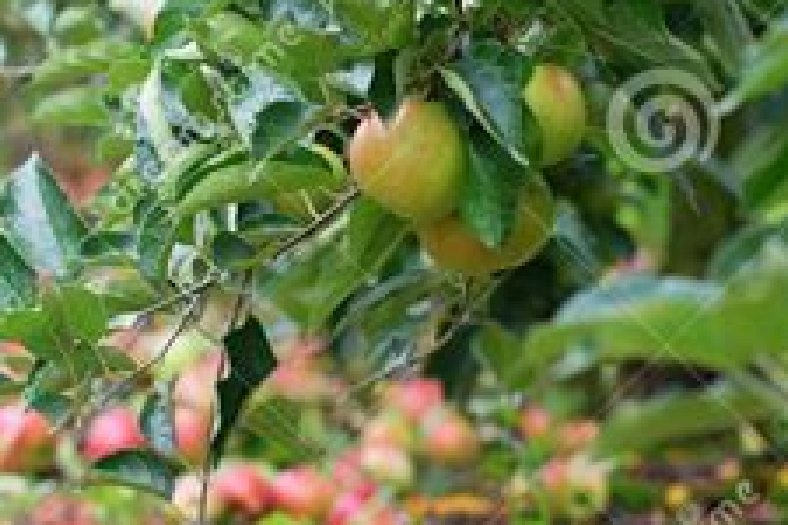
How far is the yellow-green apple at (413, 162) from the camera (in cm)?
204.9
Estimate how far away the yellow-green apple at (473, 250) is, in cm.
220.3
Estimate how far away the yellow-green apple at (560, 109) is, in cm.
214.6
